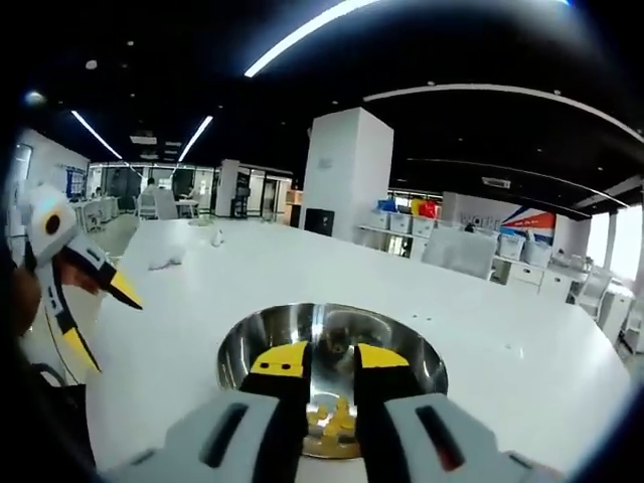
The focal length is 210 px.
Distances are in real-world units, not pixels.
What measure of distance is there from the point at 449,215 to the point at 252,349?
28.351 feet

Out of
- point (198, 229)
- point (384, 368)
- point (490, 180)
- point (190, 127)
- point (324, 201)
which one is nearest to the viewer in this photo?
point (384, 368)

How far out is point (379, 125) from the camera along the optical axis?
10.324ft

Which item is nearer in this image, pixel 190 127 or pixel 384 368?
pixel 384 368

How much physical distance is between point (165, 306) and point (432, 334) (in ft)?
1.73

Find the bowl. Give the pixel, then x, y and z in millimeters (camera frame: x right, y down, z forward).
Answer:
[237, 349], at (-85, 97, 161)

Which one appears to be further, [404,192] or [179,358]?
[404,192]

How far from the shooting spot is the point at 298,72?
7.198ft

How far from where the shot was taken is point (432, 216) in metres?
2.22

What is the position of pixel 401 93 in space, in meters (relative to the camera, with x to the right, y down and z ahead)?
(0.987, -2.110, 2.334)

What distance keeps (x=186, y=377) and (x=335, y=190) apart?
3068 mm

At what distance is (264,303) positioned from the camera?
1.359 ft

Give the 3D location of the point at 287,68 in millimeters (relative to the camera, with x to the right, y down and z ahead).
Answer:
(-601, -2330, 2093)

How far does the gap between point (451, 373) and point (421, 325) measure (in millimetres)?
154

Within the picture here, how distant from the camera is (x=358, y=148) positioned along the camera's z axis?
9.424 feet

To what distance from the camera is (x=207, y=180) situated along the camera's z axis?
19.265ft

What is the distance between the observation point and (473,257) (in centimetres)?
109.8

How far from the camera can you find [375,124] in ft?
10.08
